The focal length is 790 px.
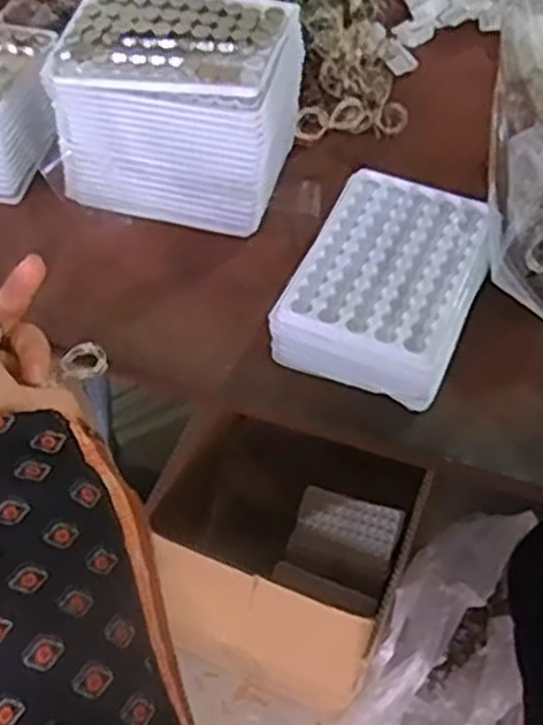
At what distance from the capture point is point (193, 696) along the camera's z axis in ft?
3.36

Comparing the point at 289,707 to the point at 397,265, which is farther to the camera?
the point at 289,707

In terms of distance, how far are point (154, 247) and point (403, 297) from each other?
16.9cm

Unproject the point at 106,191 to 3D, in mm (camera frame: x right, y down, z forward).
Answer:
(-106, -109, 513)

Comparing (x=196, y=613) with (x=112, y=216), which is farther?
(x=196, y=613)

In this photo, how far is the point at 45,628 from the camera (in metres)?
0.30

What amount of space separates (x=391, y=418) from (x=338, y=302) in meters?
0.07

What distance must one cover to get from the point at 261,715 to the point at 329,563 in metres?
0.23

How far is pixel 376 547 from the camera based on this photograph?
991 millimetres

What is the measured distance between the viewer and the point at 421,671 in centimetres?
86.9

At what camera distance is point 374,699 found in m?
0.87

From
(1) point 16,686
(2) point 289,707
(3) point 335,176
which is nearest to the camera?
(1) point 16,686

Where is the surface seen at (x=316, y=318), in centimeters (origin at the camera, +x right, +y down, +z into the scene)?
(2.4, -2.3, 42.8)

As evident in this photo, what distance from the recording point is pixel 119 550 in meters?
0.34

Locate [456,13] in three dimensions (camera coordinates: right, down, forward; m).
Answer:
(0.137, -0.259, 0.621)

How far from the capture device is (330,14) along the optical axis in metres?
0.58

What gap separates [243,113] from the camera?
0.45 meters

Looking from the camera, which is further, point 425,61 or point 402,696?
point 402,696

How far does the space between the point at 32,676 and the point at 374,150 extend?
41.2 cm

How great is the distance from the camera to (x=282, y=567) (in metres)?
0.96

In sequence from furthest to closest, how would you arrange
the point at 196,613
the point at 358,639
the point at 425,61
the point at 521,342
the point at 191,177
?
the point at 196,613 → the point at 358,639 → the point at 425,61 → the point at 191,177 → the point at 521,342

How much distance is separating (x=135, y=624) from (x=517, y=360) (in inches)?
9.84

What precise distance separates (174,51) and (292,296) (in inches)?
5.99
